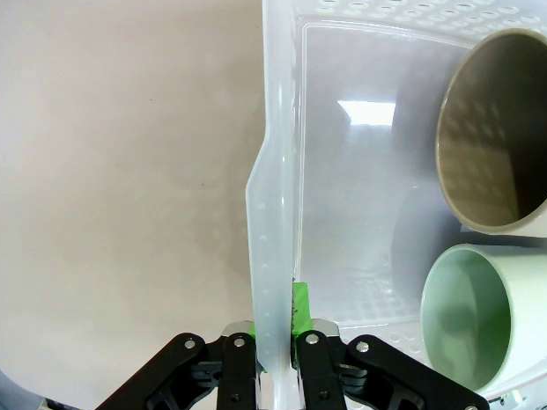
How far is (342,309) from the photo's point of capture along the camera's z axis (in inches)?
8.78

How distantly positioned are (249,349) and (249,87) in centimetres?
13.2

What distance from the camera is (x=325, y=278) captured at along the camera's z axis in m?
0.21

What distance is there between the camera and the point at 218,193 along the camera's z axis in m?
0.19

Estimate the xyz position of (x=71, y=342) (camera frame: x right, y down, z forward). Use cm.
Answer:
(-20.3, 13.8, 25.5)

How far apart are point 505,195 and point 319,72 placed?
5.51 inches

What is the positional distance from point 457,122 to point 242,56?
12.8cm

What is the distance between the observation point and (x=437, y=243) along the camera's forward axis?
0.674 ft

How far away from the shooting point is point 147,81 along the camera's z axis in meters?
0.17

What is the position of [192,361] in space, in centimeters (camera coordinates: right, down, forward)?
(-2.8, 5.3, 9.7)

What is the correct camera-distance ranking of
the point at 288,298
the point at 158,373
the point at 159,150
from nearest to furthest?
the point at 158,373 < the point at 288,298 < the point at 159,150

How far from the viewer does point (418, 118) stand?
0.17 metres

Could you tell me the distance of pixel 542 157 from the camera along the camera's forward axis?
157 millimetres

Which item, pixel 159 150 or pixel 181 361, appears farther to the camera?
pixel 159 150

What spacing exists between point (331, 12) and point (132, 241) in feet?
0.63

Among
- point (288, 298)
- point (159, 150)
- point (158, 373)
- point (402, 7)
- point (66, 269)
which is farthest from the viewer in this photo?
point (66, 269)

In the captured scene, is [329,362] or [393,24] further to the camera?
[393,24]

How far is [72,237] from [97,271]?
0.03m

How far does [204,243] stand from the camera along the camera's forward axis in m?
0.20

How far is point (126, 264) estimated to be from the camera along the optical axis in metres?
0.21

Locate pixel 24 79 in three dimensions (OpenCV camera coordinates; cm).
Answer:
(-17.2, -8.7, 16.0)

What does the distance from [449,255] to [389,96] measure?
0.358ft
